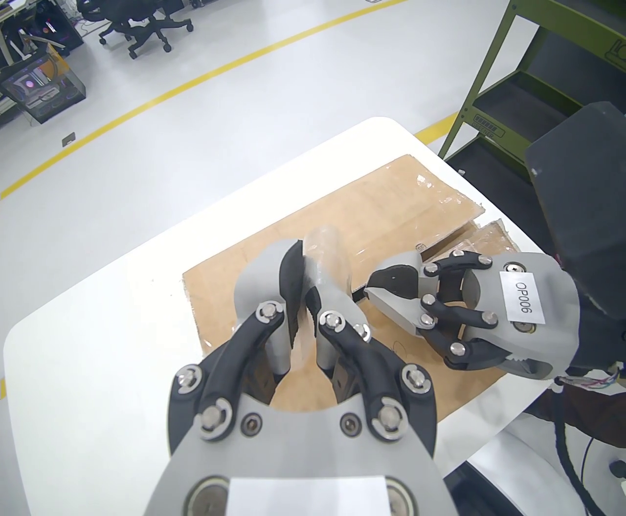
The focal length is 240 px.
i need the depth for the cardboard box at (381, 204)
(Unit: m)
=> 0.268 metres
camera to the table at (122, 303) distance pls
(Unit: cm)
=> 43.0 centimetres
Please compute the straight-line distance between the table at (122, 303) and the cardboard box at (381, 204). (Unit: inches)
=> 19.2 inches
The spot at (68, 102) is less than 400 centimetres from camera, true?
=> Yes
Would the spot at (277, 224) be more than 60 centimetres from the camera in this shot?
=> No
